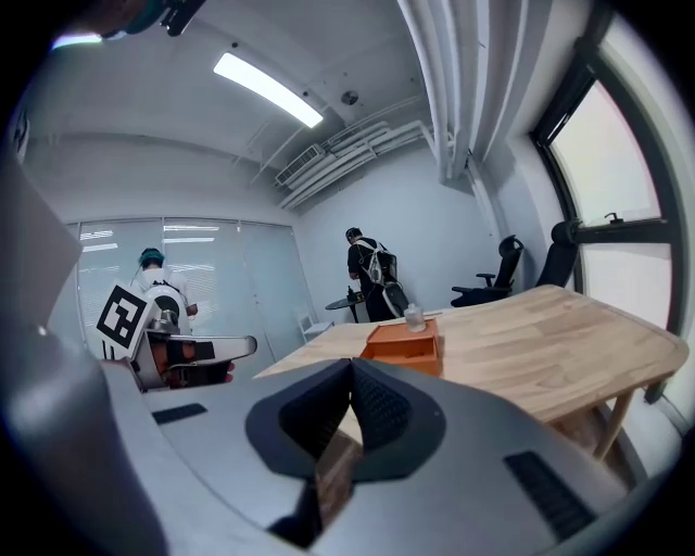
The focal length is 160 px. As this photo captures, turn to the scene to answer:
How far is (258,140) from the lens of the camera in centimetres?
191.1

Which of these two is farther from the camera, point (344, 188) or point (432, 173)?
point (344, 188)

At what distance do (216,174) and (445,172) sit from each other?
10.930 feet

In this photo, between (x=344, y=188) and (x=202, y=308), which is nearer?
(x=202, y=308)

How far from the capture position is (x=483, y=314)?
0.594 meters

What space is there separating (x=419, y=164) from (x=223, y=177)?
3.079 m

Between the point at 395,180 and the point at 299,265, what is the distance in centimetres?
222.5

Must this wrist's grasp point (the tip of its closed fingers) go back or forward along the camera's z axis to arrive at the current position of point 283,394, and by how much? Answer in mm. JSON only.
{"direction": "back", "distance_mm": 41}

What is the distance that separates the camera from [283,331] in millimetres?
2438

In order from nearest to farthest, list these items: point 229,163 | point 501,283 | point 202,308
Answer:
point 501,283 < point 202,308 < point 229,163

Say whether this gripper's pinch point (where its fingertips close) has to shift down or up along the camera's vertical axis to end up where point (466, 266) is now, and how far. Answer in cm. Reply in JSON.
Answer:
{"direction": "up", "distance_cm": 19.6}

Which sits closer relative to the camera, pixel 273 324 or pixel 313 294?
pixel 273 324

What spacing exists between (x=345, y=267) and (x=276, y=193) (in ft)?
6.611

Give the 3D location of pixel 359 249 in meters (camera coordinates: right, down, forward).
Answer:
(0.098, -0.305, 1.763)

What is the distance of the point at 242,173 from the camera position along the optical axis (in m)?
2.299

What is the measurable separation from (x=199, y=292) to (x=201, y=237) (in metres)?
0.744

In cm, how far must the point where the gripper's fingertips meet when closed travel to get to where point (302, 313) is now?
268.3

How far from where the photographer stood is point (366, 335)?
0.846 metres

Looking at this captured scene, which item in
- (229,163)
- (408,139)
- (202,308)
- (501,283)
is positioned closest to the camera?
(501,283)

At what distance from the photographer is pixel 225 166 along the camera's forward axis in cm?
204.1

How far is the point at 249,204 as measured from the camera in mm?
2362

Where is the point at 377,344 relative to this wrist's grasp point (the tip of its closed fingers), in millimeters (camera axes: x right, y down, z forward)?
(101, 188, 451)

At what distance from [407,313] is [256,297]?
231.3 centimetres

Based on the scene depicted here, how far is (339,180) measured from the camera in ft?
8.935

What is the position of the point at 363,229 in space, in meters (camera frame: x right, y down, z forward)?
(0.197, -0.768, 2.580)

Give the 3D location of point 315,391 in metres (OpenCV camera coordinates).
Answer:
(-0.018, 0.059, 0.074)

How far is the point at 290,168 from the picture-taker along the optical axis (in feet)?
7.114
